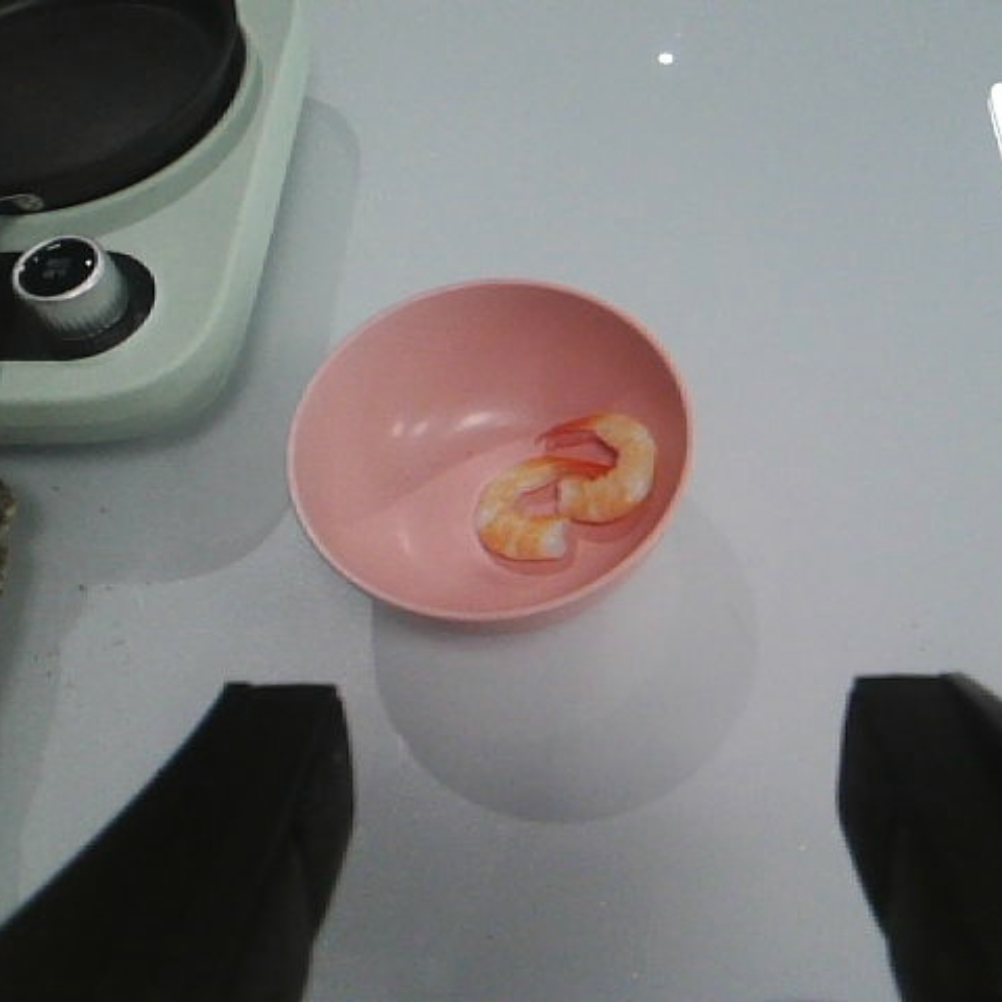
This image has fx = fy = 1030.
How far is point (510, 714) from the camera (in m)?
0.349
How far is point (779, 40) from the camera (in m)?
0.527
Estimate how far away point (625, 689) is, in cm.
35.2
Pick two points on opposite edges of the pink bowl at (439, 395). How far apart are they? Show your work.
True size ≈ 13.1 cm
Edges: (289, 451), (689, 451)
Apparent size = 689 - 289 = 400 px
